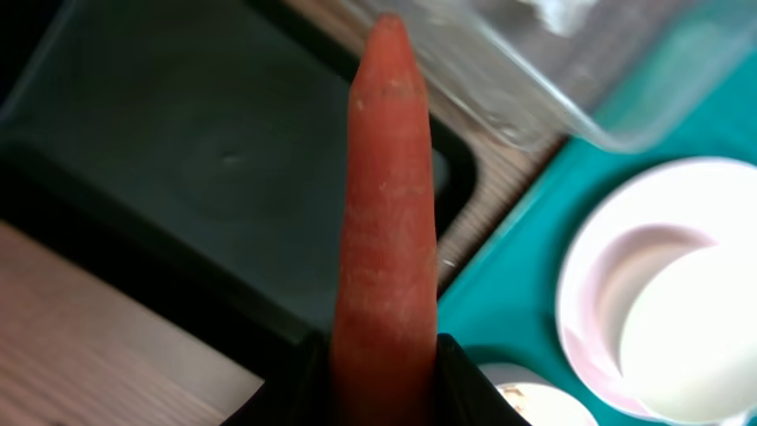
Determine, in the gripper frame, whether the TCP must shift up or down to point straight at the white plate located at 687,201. down
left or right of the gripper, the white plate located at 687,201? right
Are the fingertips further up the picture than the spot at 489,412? yes
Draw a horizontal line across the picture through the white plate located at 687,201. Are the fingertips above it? no
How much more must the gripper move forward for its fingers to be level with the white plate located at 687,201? 16.8 centimeters
